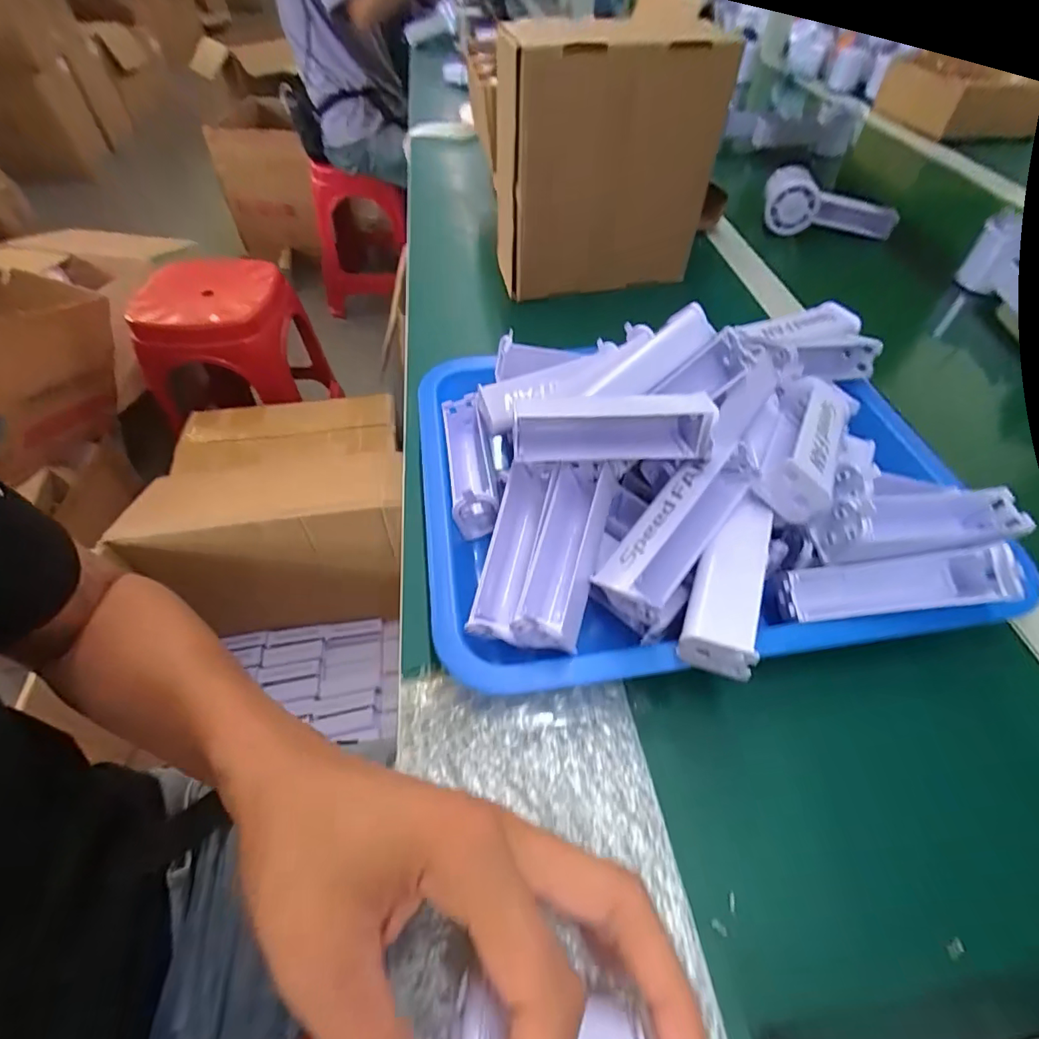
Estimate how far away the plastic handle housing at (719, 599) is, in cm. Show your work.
Edges: (756, 500), (713, 674)
Actual span ≈ 8.9 cm
Span in pixels = √((756 − 713)² + (674 − 500)²) = 179 px
Focal length ≈ 520 px
Distance = focal length × actual span / span in pixels = 520 × 8.9 / 179 = 25.9 cm
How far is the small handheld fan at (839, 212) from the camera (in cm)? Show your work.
Edges: (763, 211), (899, 216)
Actual span ≈ 16.2 cm
Span in pixels = √((899 − 763)² + (216 − 211)²) = 136 px
Distance = focal length × actual span / span in pixels = 520 × 16.2 / 136 = 61.9 cm
